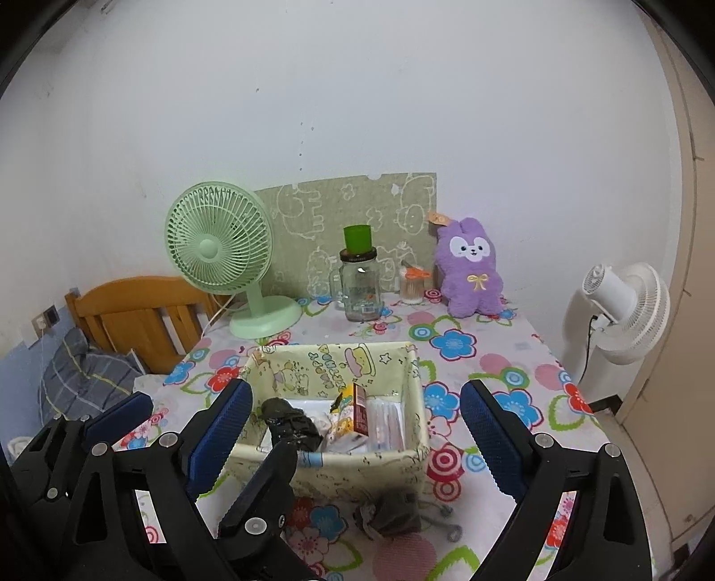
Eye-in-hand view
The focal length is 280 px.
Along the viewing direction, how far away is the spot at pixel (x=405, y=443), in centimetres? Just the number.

26.2

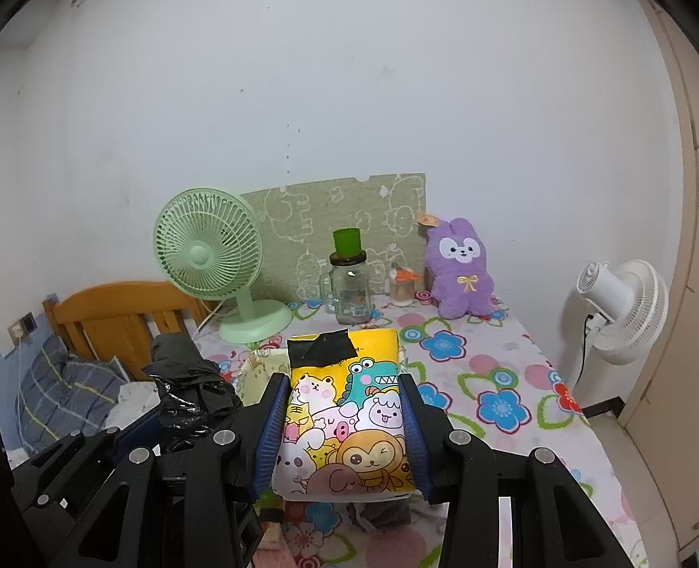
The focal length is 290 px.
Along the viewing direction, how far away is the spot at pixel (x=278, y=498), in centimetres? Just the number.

23.2

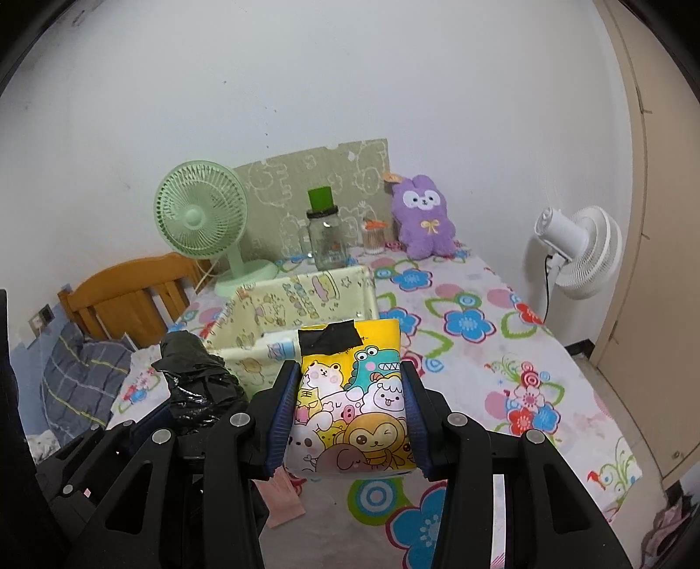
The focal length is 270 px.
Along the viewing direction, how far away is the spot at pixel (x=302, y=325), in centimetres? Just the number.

41.1

